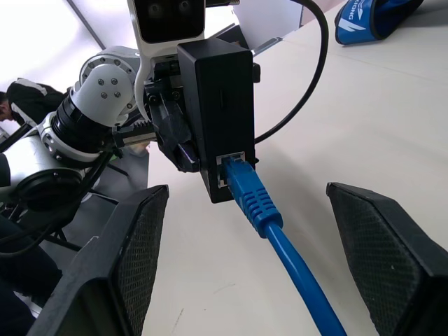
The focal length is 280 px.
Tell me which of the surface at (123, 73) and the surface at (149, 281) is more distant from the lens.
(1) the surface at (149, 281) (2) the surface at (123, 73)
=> (2) the surface at (123, 73)
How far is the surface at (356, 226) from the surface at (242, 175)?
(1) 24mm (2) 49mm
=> (2) 49mm
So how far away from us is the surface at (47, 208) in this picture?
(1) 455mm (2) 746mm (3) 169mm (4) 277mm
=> (4) 277mm
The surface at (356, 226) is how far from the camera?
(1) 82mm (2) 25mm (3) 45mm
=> (1) 82mm
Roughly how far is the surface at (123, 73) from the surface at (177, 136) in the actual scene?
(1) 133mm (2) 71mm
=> (1) 133mm
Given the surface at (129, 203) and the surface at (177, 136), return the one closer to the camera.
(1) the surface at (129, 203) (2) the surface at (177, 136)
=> (1) the surface at (129, 203)
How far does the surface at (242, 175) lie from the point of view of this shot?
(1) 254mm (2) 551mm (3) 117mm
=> (3) 117mm
